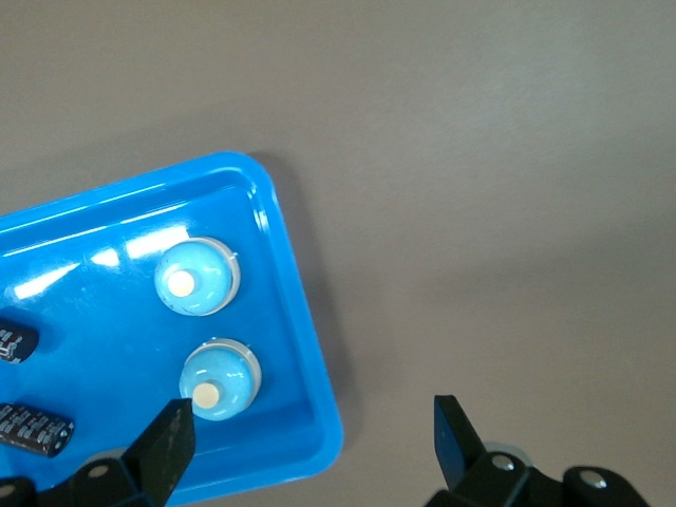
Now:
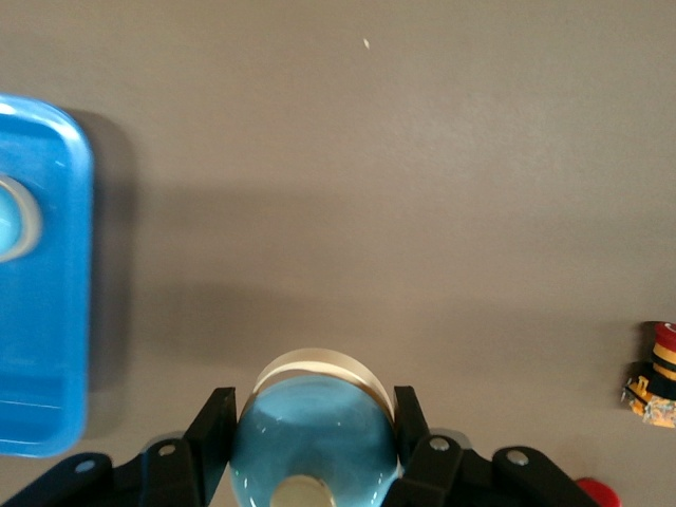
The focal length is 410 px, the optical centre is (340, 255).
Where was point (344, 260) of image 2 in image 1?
[515, 191]
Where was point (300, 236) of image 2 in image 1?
[466, 185]
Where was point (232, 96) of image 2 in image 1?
[363, 89]
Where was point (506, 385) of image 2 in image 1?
out of view
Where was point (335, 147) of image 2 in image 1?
[467, 94]
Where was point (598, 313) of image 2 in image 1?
out of view
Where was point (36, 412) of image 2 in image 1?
[289, 442]
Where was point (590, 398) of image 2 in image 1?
out of view
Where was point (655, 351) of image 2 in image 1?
out of view
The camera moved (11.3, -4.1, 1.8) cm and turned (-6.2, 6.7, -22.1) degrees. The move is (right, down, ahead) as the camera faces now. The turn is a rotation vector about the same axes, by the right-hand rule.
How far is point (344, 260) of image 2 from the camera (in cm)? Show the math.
In image 1: (515, 191)
Lens distortion: small
Corrected for the turn = (515, 191) rotated by (6.2, -6.7, 22.1) degrees = (483, 210)
Parallax in x = 483 - 344 = 139 px
Pixels from centre = 483 - 340 = 143 px
Depth = (focal length * move right - pixels from centre * move ahead) / parallax = (410 * 11.3 - 143 * 1.8) / 139 = (4633 - 257.4) / 139 = 4375.6 / 139 = 31.5 cm
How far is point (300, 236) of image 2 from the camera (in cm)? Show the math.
In image 1: (466, 185)
Lens distortion: small
Corrected for the turn = (466, 185) rotated by (6.2, -6.7, 22.1) degrees = (443, 186)
Parallax in x = 443 - 300 = 143 px
Pixels from centre = 443 - 340 = 103 px
Depth = (focal length * move right - pixels from centre * move ahead) / parallax = (410 * 11.3 - 103 * 1.8) / 143 = (4633 - 185.4) / 143 = 4447.6 / 143 = 31.1 cm
